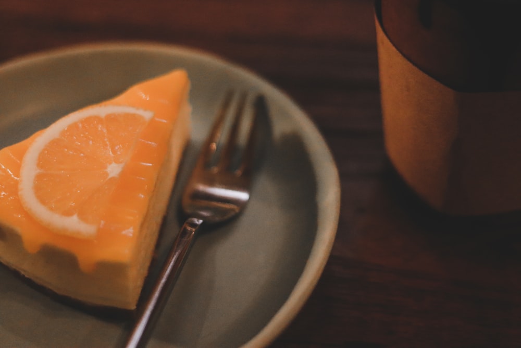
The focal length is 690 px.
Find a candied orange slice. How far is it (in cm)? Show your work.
Position in the image: (79, 166)
Endpoints: (38, 222), (125, 106)
Span in the image = sqrt((125 - 38)^2 + (222 - 106)^2) = 145 px
Actual span: about 5.1 cm
Depth = focal length * actual span / span in the image = 690 * 5.1 / 145 = 24.3 cm
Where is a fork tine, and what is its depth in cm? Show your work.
Position in the image: (252, 139)
Endpoints: (244, 174), (261, 95)
Span in the image = sqrt((261 - 244)^2 + (174 - 95)^2) = 81 px
Actual span: about 3.4 cm
Depth = focal length * actual span / span in the image = 690 * 3.4 / 81 = 29.0 cm
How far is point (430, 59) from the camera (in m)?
0.222
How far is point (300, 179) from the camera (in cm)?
27.2
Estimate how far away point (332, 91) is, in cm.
32.7
